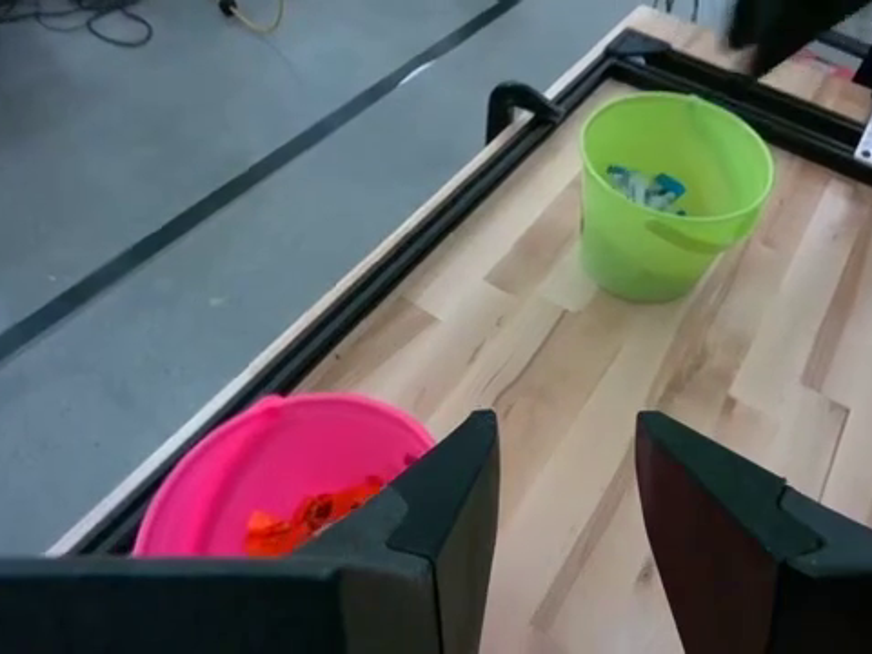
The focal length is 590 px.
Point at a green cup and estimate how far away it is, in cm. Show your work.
Location: (653, 133)
Edges: (675, 297), (678, 96)
Apparent span = sqrt((678 - 675)^2 + (297 - 96)^2) = 201 px
Real span ≈ 16.4 cm
Depth = focal length * real span / apparent span = 590 * 16.4 / 201 = 48.1 cm
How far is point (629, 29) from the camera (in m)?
0.710
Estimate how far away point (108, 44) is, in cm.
207.8
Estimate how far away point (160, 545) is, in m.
0.261
